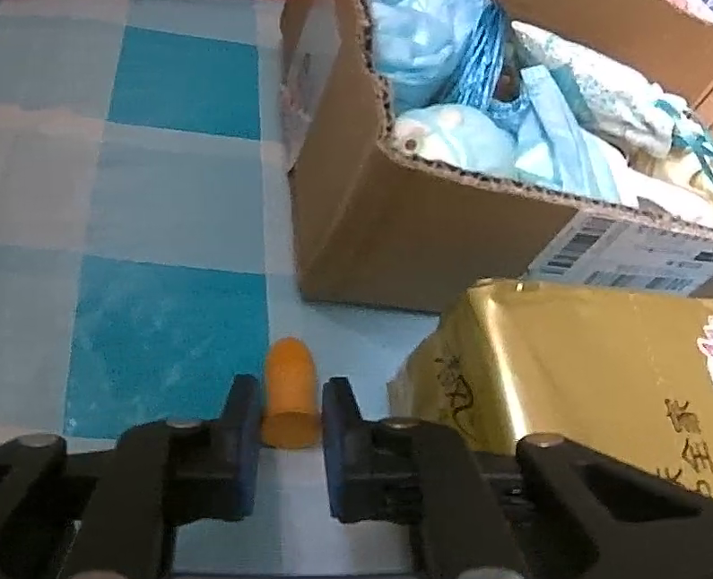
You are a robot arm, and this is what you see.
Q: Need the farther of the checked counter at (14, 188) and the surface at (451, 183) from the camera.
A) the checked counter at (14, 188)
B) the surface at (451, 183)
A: A) the checked counter at (14, 188)
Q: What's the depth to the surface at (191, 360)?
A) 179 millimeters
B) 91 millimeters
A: A) 179 millimeters
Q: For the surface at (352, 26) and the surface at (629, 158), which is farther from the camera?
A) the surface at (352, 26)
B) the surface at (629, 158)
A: B) the surface at (629, 158)
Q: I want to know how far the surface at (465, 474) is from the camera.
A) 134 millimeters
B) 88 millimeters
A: B) 88 millimeters
